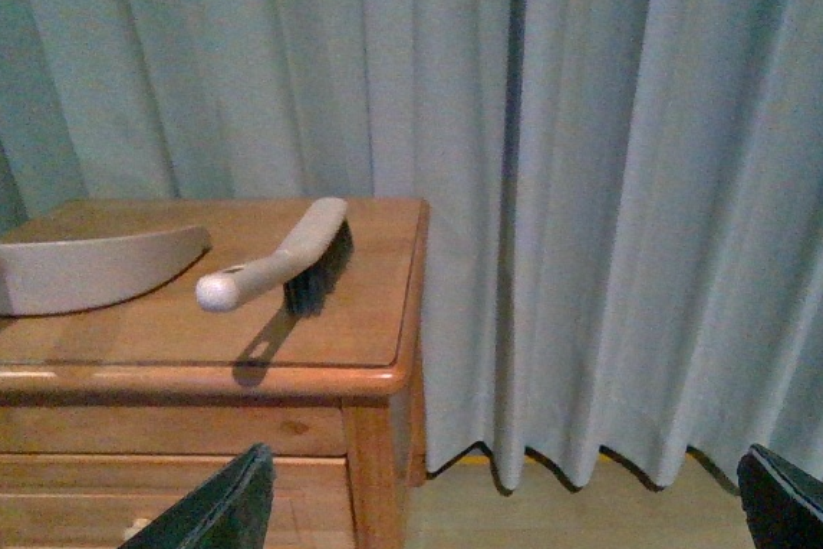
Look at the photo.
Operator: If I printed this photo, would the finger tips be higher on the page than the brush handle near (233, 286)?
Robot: no
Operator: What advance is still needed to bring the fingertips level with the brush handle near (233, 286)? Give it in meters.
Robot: 0.220
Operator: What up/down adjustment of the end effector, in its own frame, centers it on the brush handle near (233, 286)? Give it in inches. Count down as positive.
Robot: 2.7
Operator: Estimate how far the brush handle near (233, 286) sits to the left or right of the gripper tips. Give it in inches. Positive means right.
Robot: -5.3
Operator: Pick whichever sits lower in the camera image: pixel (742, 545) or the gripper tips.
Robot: pixel (742, 545)
